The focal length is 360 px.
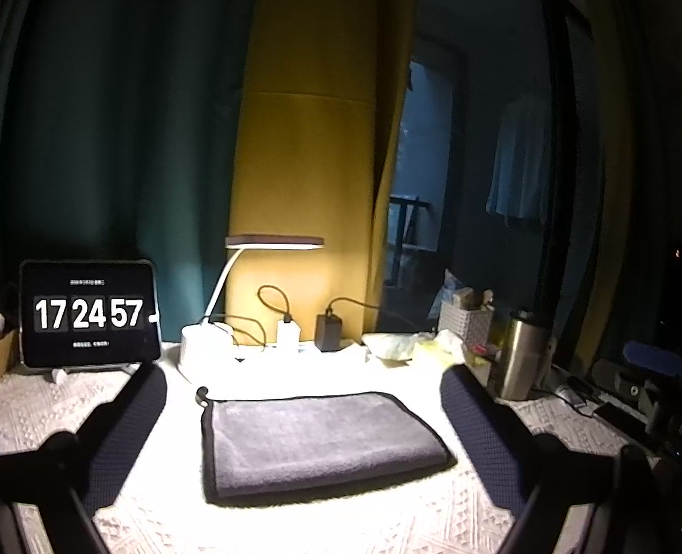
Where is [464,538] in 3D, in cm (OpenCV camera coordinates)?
(13.9, 27.4, 28.1)

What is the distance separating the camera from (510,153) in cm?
189.7

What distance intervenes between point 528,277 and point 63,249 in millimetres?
2051

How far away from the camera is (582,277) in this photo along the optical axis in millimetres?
1129

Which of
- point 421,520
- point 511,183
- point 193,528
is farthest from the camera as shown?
point 511,183

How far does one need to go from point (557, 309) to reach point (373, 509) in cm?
125.3

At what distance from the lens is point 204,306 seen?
2.105ft

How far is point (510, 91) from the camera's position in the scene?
1.494 metres

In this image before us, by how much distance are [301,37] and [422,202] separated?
7.163 feet

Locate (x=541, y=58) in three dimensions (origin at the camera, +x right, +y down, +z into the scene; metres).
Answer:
(0.908, -0.929, 1.136)

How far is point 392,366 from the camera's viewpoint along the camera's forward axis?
71.1 cm

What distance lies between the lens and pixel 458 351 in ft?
1.908

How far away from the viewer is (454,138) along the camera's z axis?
2309 millimetres

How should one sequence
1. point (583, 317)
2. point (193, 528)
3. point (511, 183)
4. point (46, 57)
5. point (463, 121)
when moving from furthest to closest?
point (463, 121) > point (511, 183) > point (583, 317) > point (46, 57) > point (193, 528)

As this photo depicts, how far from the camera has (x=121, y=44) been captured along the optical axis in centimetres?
43.7

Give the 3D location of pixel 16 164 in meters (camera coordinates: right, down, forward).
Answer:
(-0.563, -0.200, 0.399)

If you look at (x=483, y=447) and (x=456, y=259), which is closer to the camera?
(x=483, y=447)

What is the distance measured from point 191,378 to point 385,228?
0.455 metres

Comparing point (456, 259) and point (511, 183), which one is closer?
point (511, 183)

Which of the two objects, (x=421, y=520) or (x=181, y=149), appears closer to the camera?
(x=421, y=520)

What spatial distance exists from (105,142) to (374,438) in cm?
64.9

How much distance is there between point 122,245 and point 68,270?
11.6 cm

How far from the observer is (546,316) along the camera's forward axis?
555 mm
